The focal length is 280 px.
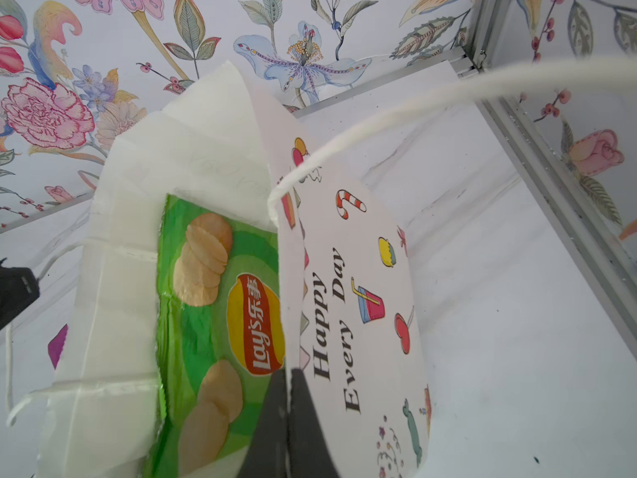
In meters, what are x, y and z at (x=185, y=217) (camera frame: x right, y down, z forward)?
(-0.101, -0.015, 0.199)

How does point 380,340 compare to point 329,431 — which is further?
point 380,340

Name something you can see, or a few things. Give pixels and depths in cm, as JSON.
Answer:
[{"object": "white paper bag", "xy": [354, 292], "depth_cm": 17.9}, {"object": "green chips bag", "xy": [215, 335], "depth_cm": 19.0}]

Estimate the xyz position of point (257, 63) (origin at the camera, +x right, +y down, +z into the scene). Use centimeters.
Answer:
(-10.7, -28.3, 46.1)

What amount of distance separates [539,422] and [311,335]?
0.30 metres

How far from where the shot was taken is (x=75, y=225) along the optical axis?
0.54 metres

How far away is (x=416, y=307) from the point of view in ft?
1.17

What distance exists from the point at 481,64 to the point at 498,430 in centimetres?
50.5

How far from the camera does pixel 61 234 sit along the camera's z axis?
54.2cm

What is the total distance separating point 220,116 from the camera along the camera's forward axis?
15.9cm

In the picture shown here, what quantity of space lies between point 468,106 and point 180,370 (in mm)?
489

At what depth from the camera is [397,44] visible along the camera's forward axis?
0.49m

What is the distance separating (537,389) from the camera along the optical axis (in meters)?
0.31

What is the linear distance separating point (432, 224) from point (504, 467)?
0.788ft

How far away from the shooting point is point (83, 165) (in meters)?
0.54

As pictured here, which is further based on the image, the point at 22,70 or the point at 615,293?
the point at 22,70

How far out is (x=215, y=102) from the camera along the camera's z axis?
5.88 inches

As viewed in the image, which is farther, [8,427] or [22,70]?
[8,427]
